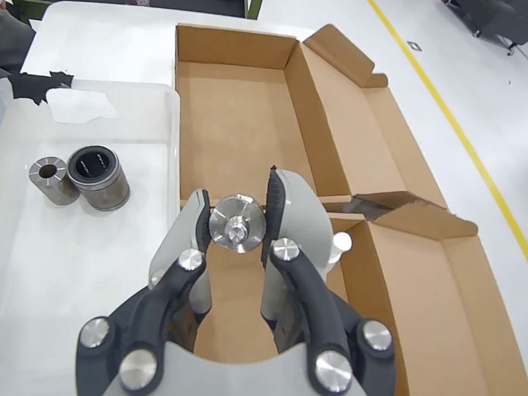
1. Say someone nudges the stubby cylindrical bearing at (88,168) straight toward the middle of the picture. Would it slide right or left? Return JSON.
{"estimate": "right"}
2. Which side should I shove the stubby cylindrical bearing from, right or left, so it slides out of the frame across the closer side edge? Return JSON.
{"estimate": "right"}
